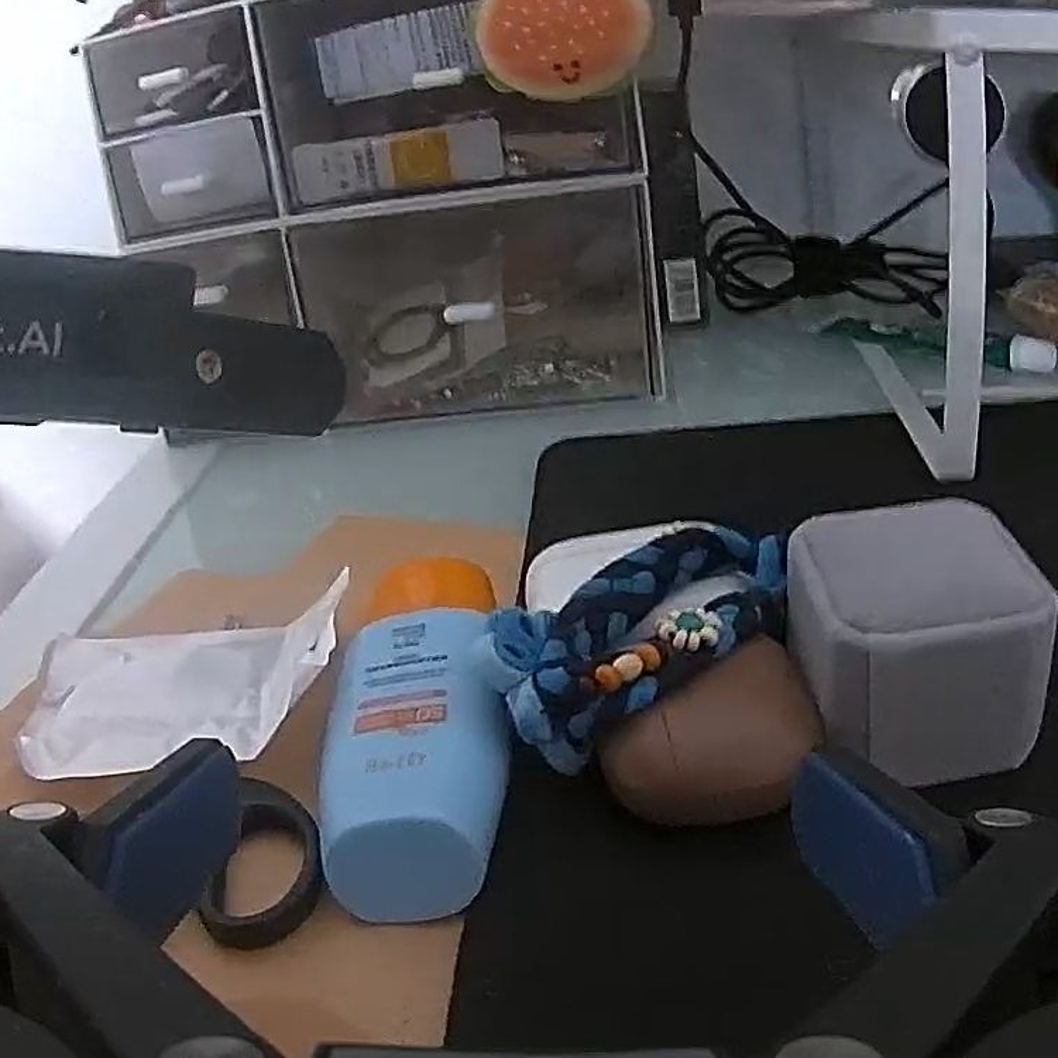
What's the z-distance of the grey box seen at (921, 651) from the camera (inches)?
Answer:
7.3 in from the camera.
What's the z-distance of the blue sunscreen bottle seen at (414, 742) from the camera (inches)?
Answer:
8.2 in from the camera.
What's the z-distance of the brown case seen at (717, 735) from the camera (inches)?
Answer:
7.7 in from the camera.
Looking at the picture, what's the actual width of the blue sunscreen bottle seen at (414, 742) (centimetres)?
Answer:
It's about 3.9 cm across.
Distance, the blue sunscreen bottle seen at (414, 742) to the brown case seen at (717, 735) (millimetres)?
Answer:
Roughly 61 mm in a straight line.
